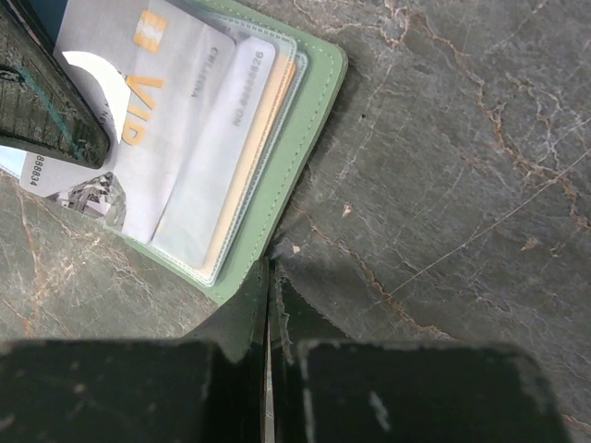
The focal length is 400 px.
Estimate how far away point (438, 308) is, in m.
0.137
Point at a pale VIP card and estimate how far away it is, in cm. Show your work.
Position in the image: (189, 221)
Endpoints: (174, 257), (261, 40)
Apparent size = sqrt((261 - 174)**2 + (257 - 40)**2) = 234 px
Real size ~ 8.7 cm
Distance from the camera = focal length * real size / apparent size = 400 * 8.7 / 234 = 14.9 cm
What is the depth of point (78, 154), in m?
0.142
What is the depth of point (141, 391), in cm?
3.1
